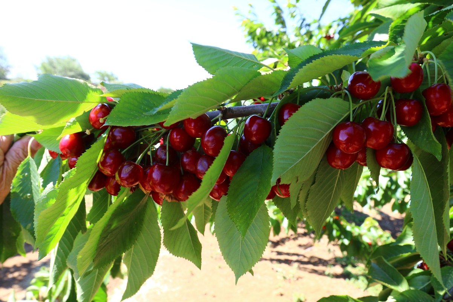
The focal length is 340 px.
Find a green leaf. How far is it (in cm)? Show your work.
Location: (67, 200)
Endpoints: (39, 258), (103, 135)
Size in pixels = sqrt((103 - 39)^2 + (258 - 135)^2) = 139 px
Real size ≈ 11.2 cm
Distance = focal length * real size / size in pixels = 340 * 11.2 / 139 = 27.4 cm
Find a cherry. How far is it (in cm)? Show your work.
Location: (393, 156)
Endpoints: (376, 160), (410, 151)
Size in pixels = sqrt((410 - 376)^2 + (160 - 151)^2) = 35 px
Real size ≈ 2.4 cm
Distance = focal length * real size / size in pixels = 340 * 2.4 / 35 = 23.3 cm
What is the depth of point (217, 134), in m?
0.243
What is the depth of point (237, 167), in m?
0.244
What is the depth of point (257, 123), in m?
0.240
